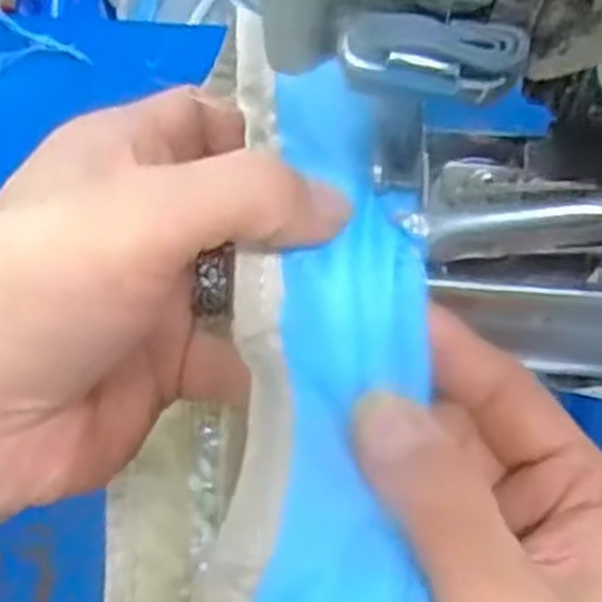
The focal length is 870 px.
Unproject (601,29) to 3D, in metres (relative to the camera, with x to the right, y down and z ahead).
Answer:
(0.055, -0.049, 0.161)

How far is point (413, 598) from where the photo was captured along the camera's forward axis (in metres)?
0.191

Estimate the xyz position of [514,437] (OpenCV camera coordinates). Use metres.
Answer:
(0.057, 0.036, 0.228)

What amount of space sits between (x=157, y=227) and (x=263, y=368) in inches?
1.67

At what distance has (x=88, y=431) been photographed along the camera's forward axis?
0.700 ft

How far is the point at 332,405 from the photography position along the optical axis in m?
0.208

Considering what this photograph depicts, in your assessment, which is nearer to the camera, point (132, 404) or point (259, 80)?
point (132, 404)

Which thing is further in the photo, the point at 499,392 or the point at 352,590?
the point at 499,392

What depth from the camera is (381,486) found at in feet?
0.647

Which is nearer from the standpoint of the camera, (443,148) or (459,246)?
(459,246)

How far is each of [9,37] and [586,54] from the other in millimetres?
570

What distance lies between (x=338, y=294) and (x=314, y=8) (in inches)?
3.19

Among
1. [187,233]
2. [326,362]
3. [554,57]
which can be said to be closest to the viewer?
[554,57]

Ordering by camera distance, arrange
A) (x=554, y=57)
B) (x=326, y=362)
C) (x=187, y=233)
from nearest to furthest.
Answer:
(x=554, y=57), (x=187, y=233), (x=326, y=362)

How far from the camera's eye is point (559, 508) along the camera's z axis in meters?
0.215

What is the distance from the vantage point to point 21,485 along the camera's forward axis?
8.01 inches

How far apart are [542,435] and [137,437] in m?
0.108

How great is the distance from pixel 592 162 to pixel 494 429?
8.6 cm

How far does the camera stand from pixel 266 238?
0.208 meters

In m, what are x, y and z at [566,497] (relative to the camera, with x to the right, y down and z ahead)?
(0.067, 0.050, 0.217)

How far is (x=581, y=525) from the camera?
0.211m

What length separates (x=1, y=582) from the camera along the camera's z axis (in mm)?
445
